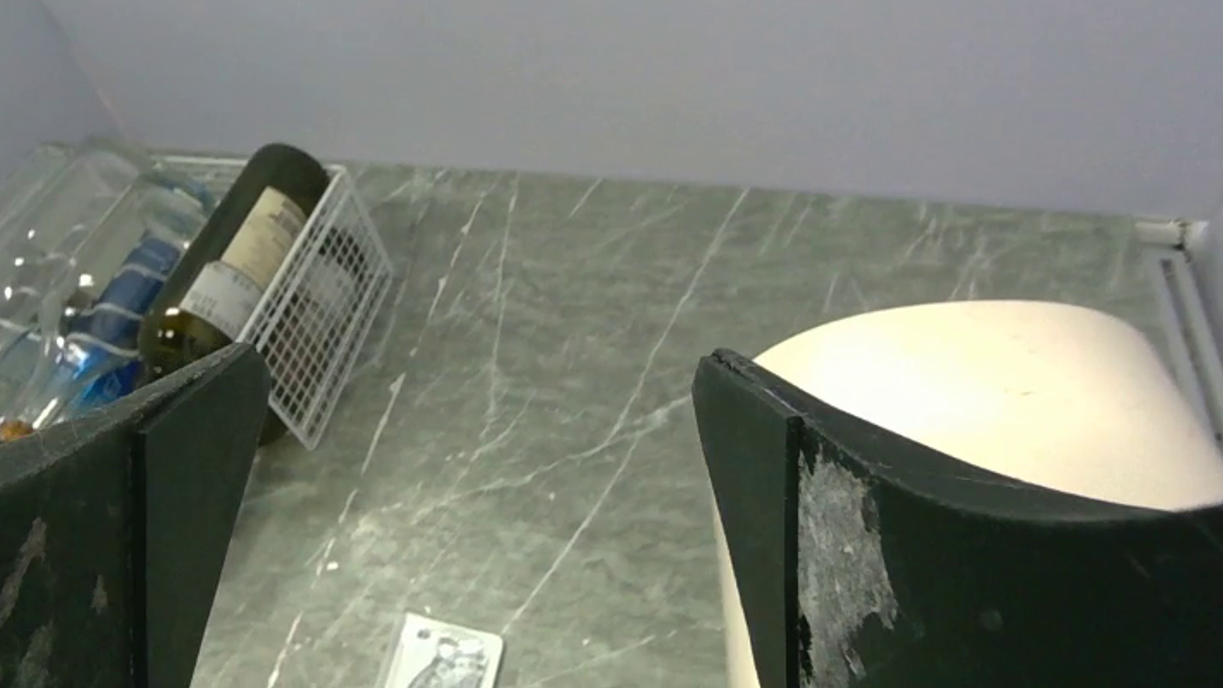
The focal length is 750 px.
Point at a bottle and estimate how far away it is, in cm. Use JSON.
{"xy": [238, 251], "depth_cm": 56.5}
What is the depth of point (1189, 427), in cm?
31.4
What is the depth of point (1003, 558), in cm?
5.7
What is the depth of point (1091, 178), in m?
0.635
